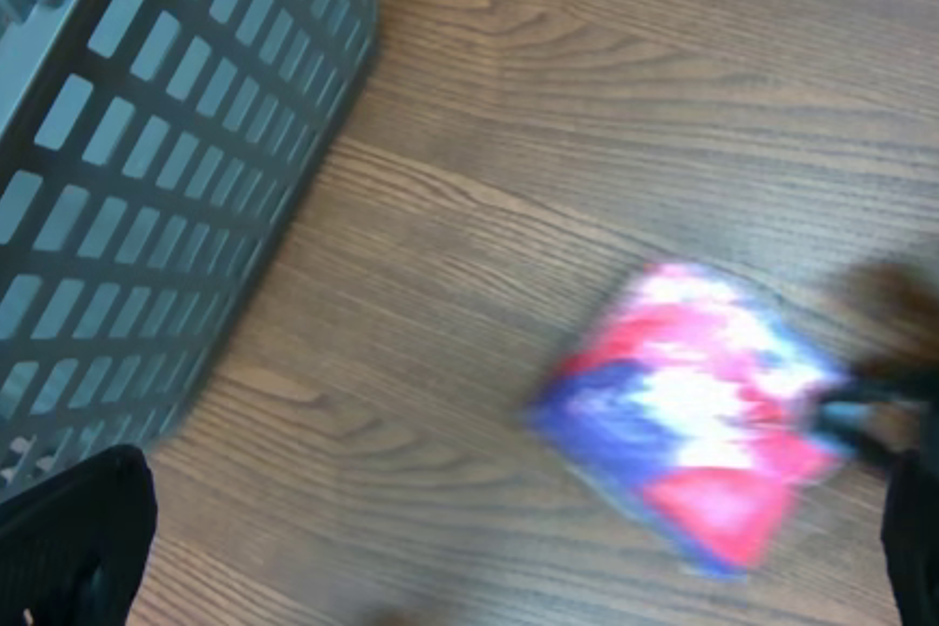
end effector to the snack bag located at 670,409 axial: 22 centimeters.
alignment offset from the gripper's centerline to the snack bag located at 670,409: Right by 8 centimeters, down by 17 centimeters.
